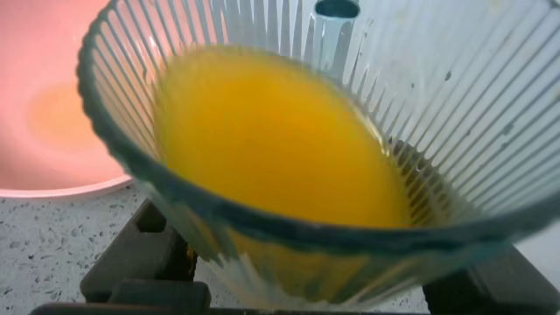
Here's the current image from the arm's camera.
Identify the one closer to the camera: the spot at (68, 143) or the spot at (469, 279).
spot at (469, 279)
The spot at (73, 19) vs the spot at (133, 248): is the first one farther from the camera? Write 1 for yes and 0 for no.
1
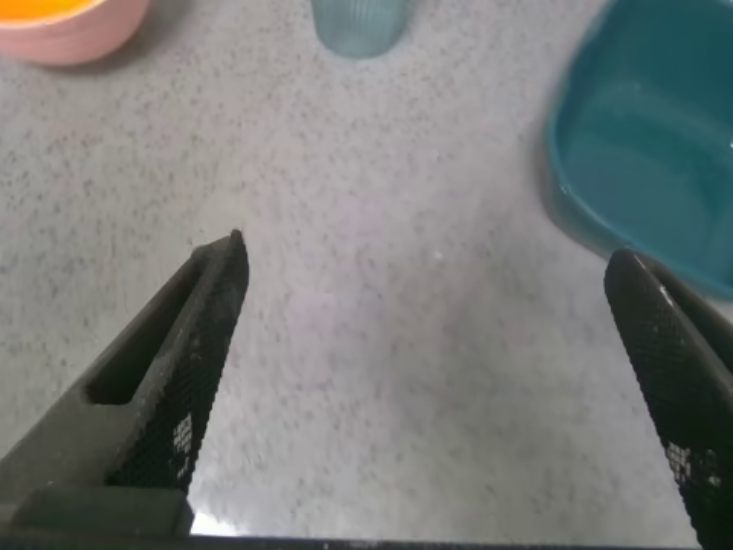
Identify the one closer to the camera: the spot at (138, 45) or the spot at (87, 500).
spot at (87, 500)
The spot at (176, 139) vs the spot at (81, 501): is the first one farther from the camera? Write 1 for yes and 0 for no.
1
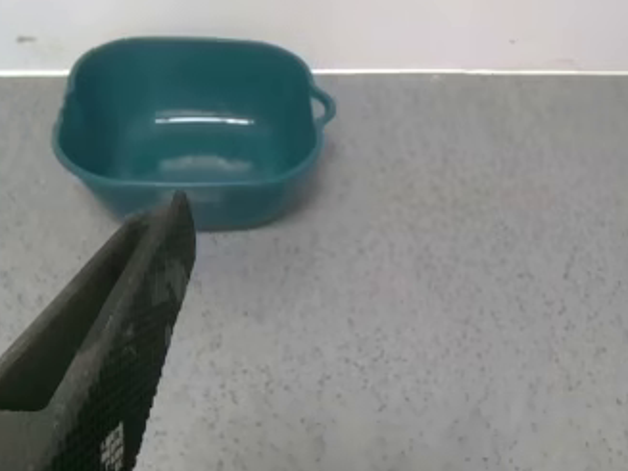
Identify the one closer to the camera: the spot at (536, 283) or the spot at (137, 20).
spot at (536, 283)
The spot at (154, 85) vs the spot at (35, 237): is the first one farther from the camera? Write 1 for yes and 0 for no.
1
